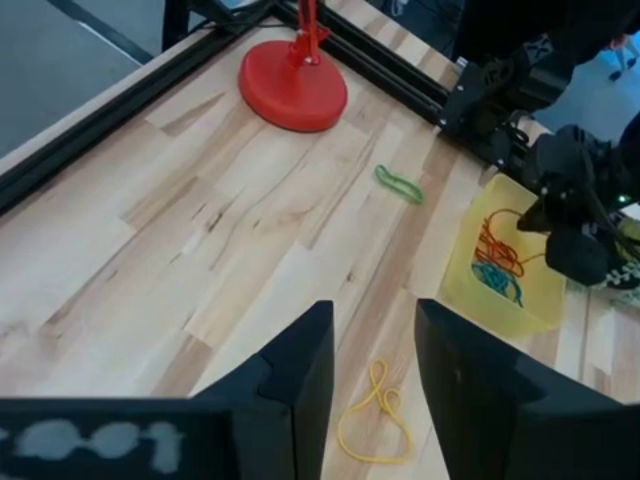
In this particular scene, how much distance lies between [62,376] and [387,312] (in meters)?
0.311

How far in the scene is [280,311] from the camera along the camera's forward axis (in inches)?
17.32

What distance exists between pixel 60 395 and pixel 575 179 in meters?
0.486

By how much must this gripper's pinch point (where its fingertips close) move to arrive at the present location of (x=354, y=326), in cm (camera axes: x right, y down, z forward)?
(2.1, 7.2, 35.0)

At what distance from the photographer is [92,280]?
0.395 meters

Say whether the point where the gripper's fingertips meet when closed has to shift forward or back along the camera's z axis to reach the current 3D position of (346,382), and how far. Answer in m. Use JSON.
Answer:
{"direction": "forward", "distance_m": 0.317}

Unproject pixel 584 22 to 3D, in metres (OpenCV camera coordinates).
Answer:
(0.311, -0.256, 0.490)

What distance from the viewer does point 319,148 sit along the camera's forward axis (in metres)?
0.568

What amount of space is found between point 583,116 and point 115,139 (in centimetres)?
284.0

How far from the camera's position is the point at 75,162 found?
1.458 feet

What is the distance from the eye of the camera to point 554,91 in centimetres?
54.4

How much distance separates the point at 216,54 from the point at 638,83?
368.5 centimetres

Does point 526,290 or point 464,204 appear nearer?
point 526,290

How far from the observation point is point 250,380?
0.066 metres

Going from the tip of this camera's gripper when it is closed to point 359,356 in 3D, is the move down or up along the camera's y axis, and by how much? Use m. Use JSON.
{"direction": "down", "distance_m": 0.101}

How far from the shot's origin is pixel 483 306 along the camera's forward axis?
1.602 feet

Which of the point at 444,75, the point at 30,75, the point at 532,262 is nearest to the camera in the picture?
the point at 532,262

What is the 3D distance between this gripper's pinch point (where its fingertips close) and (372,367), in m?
0.354

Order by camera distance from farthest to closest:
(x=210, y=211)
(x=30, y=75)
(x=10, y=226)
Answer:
(x=30, y=75)
(x=210, y=211)
(x=10, y=226)

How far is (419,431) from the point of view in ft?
1.395

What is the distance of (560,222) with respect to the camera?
0.441m

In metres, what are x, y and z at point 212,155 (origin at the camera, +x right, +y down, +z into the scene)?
(-0.123, -0.098, 0.506)

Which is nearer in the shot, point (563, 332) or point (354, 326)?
point (354, 326)

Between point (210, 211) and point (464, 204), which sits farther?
point (464, 204)

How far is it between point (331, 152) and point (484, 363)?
0.520 metres

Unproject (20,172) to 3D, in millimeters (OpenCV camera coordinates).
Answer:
(-274, -62, 406)

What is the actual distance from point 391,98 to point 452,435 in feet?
2.143
